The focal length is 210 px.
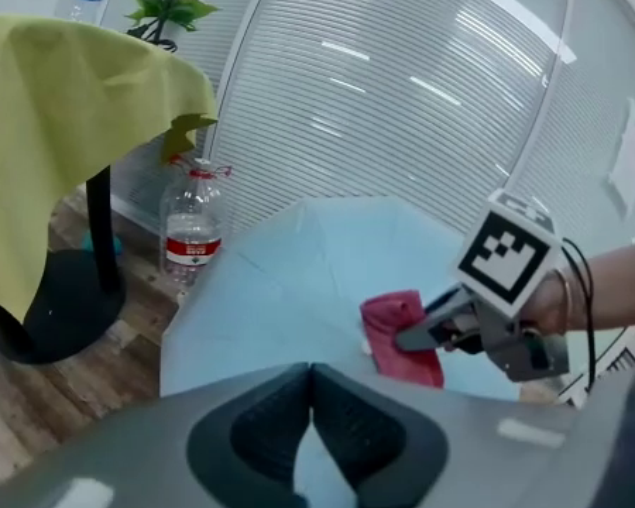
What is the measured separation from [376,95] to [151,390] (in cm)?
118.2

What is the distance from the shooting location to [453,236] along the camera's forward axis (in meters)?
0.487

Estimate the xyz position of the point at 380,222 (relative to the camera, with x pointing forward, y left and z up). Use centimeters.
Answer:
(47.1, -14.2, 7.2)

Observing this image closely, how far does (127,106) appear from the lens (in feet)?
0.541

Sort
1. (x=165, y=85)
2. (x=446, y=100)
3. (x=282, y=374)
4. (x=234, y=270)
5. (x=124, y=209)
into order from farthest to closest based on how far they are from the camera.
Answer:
(x=124, y=209), (x=446, y=100), (x=234, y=270), (x=165, y=85), (x=282, y=374)

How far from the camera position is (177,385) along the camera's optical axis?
0.324 m

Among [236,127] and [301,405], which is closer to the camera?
[301,405]

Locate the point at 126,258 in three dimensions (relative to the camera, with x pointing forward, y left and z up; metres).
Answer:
(0.777, 0.887, -0.021)

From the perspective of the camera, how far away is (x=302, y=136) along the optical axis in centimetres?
72.9

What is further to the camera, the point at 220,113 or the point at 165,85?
the point at 220,113

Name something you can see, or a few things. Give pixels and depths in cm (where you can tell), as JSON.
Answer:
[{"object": "cloth", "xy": [388, 313], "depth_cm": 24.6}, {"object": "clear water bottle", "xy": [191, 230]}]

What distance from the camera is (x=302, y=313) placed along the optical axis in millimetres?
343

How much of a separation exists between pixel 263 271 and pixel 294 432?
0.346m

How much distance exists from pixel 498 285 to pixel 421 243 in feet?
1.059

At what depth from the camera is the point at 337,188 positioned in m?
0.790

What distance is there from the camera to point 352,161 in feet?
2.432

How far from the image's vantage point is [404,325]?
240mm

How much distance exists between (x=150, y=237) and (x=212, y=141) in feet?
2.015
